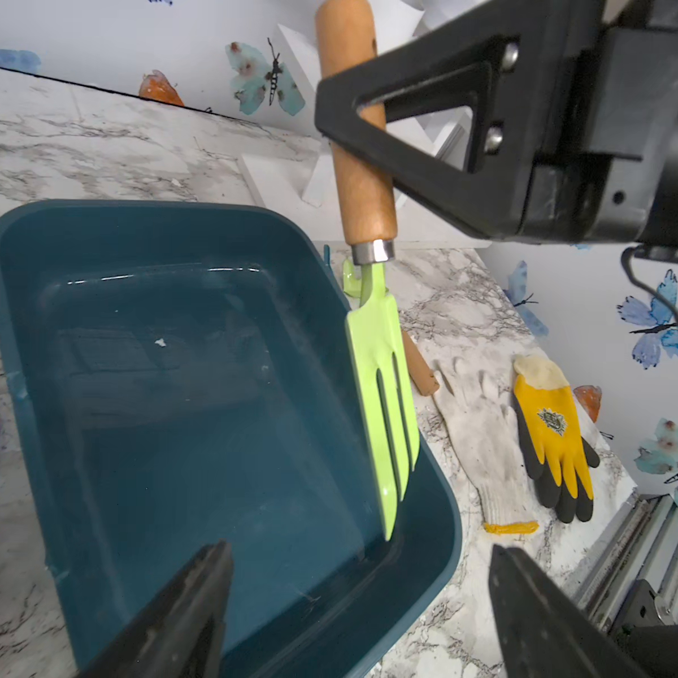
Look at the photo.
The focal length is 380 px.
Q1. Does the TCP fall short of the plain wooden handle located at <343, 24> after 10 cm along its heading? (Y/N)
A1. N

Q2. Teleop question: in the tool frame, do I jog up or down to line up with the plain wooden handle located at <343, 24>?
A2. up

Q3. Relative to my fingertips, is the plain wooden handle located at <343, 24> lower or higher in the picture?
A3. higher

